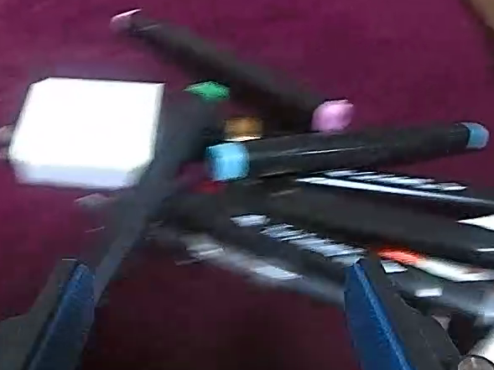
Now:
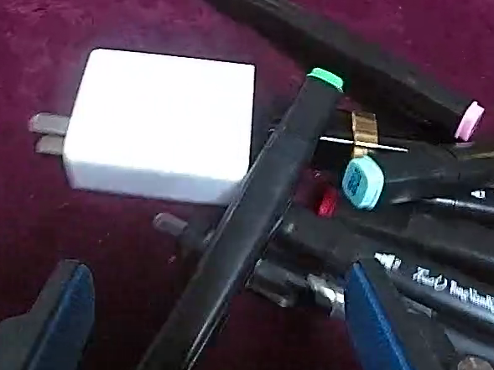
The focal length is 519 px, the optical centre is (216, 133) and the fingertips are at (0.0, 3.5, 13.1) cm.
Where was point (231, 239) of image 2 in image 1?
[128, 208]
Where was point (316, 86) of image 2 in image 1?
[198, 97]
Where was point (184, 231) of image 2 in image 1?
[101, 210]
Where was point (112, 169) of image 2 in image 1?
[47, 166]
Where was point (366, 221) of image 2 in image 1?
[236, 195]
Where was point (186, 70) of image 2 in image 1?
[105, 89]
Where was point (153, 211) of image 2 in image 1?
[77, 196]
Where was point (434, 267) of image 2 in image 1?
[297, 230]
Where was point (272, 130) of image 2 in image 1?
[165, 130]
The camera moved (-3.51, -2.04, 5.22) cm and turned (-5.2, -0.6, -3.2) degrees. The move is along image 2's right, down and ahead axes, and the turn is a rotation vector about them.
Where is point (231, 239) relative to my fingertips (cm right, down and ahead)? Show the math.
Same point in image 1: (128, 208)
Lens distortion: small
With the camera's turn undone = (128, 208) rotated by (5.2, 0.6, 3.2) degrees = (132, 156)
Disparity in x = 132 − 231 = -99 px
Pixels from centre = 132 − 216 = -84 px
Depth = (focal length × move right − pixels from centre × move ahead) / disparity = (519 × (-3.51) − (-84) × 5.22) / (-99) = (-1821.69 − (-438.48)) / (-99) = -1383.21 / (-99) = 14.0 cm
Right of the camera = (x − centre x) × depth / focal length = (231 − 216) × 14.0 / 519 = 0.4 cm
Down from the camera = (y − centre y) × depth / focal length = (239 − 133) × 14.0 / 519 = 2.9 cm
From the fingertips = (right, down, depth) − fingertips = (0.4, 2.9, 14.0) − (0.0, 3.5, 13.1) = (0.4, -0.6, 0.9) cm
Is that point where the fingertips would close? maybe
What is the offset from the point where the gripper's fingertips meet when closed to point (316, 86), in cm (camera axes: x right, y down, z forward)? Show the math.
Same point in image 1: (198, 97)
Lens distortion: small
With the camera's turn undone = (198, 97) rotated by (5.2, 0.6, 3.2) degrees = (207, 48)
Disparity in x = 207 − 316 = -109 px
Pixels from centre = 207 − 216 = -9 px
Depth = (focal length × move right − pixels from centre × move ahead) / disparity = (519 × (-3.51) − (-9) × 5.22) / (-109) = (-1821.69 − (-46.98)) / (-109) = -1774.71 / (-109) = 16.3 cm
Right of the camera = (x − centre x) × depth / focal length = (316 − 216) × 16.3 / 519 = 3.1 cm
Down from the camera = (y − centre y) × depth / focal length = (86 − 133) × 16.3 / 519 = -1.5 cm
From the fingertips = (right, down, depth) − fingertips = (3.1, -1.5, 16.3) − (0.0, 3.5, 13.1) = (3.1, -5.0, 3.2) cm
Is that point where the fingertips would close? no
